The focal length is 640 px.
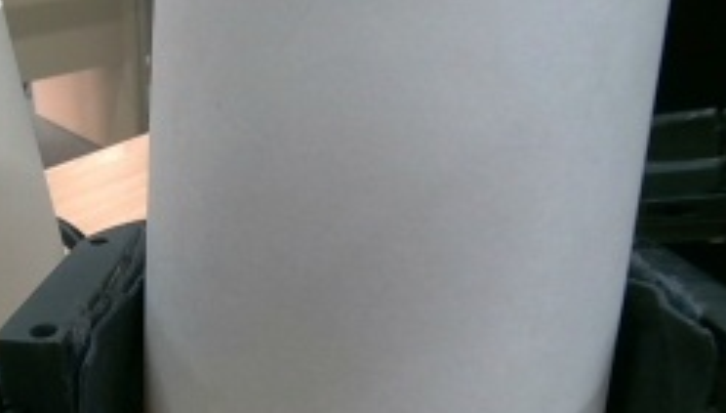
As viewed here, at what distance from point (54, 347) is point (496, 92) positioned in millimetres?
53

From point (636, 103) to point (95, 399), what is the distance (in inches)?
2.79

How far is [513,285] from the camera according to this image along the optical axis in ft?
0.223

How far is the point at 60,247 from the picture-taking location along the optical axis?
160mm

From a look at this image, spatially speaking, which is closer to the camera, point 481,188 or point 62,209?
point 481,188

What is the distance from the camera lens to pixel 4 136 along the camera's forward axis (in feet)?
0.427

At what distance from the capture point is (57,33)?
1.579 m

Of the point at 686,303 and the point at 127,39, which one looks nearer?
the point at 686,303

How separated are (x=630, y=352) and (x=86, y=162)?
48.7cm

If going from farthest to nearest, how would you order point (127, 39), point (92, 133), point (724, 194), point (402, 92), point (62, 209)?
point (92, 133)
point (127, 39)
point (62, 209)
point (724, 194)
point (402, 92)

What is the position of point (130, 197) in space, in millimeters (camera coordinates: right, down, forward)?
(-172, -7, 456)

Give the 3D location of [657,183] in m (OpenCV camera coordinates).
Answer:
(0.087, -0.006, 0.200)

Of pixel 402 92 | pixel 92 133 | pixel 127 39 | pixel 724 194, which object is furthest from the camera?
pixel 92 133

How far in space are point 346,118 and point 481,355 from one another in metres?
0.029

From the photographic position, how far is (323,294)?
66mm

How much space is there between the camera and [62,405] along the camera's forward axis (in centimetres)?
6.7

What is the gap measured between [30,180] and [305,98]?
10.6 centimetres

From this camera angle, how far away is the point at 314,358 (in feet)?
0.220

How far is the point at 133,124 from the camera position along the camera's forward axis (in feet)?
6.185

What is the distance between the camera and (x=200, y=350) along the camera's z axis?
0.072m

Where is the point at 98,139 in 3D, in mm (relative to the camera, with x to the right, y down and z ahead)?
(-864, -220, 2012)

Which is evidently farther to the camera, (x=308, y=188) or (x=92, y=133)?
(x=92, y=133)
